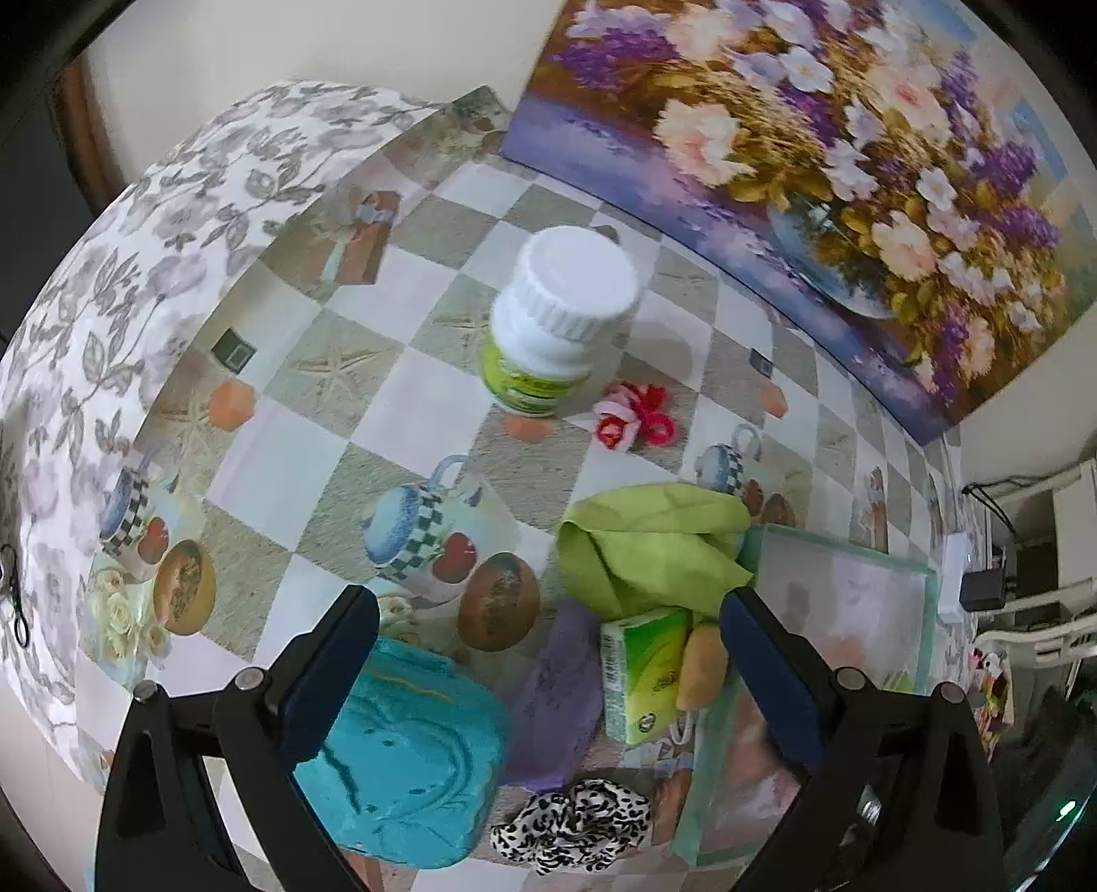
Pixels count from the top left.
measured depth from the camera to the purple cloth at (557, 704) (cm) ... 17.8
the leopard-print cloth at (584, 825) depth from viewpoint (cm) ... 15.9
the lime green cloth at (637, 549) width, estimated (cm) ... 6.4
